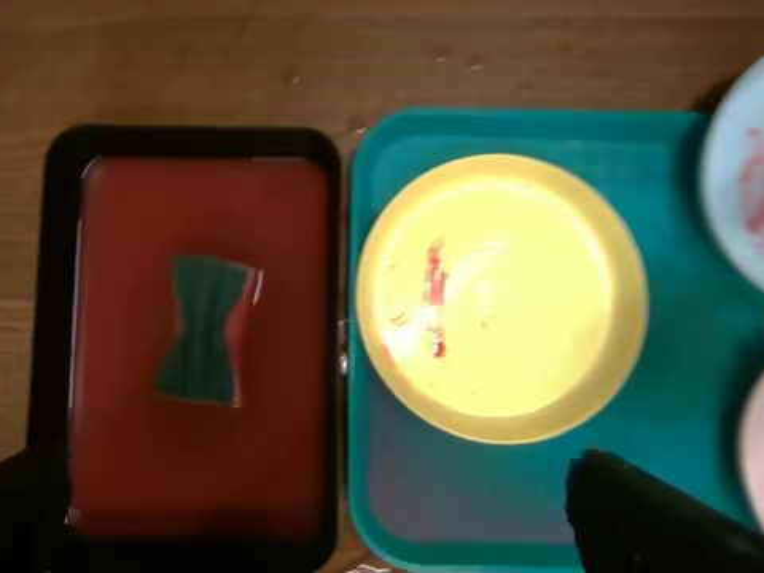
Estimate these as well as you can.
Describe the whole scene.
Two trays sit side by side on a wooden surface, seen from above. The black-rimmed one on the left has a red interior with a green, sponge-like item in it, and the teal one on the right holds a round yellow dish with red smears. Parts of other dishes show at the right edge, and dark gripper fingers show at the lower corners.
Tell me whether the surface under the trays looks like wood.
Yes, the surface under the trays looks like brown wood.
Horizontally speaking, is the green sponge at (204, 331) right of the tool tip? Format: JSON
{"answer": false}
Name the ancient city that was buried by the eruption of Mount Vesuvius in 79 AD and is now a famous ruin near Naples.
Pompeii
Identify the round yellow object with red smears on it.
It is a shallow yellow dish, like a plate or bowl.
